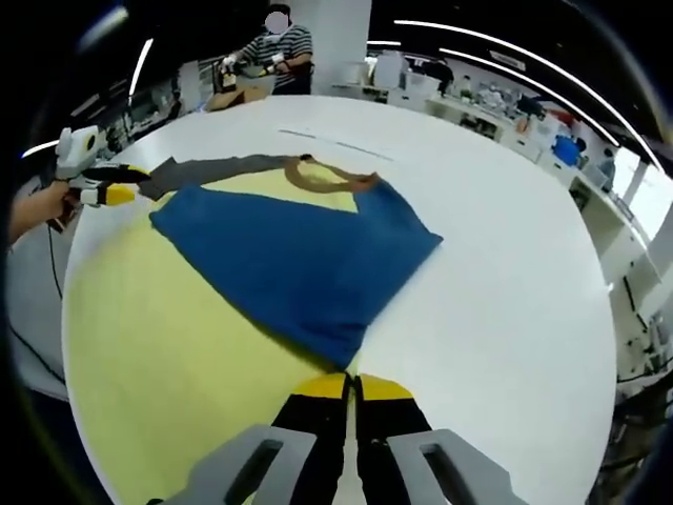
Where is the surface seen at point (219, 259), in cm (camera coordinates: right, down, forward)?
(-10.5, -0.8, 16.1)

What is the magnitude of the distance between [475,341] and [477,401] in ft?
0.137

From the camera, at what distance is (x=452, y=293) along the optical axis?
15.1 cm

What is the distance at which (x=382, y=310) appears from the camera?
144 millimetres

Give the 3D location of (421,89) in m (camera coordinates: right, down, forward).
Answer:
(0.723, -1.770, 1.584)

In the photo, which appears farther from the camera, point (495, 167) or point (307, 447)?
point (495, 167)

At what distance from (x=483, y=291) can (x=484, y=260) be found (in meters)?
0.036

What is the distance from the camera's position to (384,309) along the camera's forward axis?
0.474 ft

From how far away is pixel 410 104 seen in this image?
171.2cm

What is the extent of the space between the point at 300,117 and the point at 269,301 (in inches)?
23.03

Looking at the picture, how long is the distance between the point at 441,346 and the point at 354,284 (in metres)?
0.071

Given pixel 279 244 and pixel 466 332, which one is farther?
pixel 279 244

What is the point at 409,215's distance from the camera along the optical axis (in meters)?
0.195

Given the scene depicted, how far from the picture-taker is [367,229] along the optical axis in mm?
180

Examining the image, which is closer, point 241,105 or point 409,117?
point 409,117

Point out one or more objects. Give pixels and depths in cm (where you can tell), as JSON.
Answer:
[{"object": "yellow template", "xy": [148, 337]}, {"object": "blue folded panel", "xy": [300, 258], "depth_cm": 16.1}, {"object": "white table", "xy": [505, 306], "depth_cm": 14.3}]

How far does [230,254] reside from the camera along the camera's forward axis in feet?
0.537

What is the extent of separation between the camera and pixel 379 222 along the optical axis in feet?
0.604
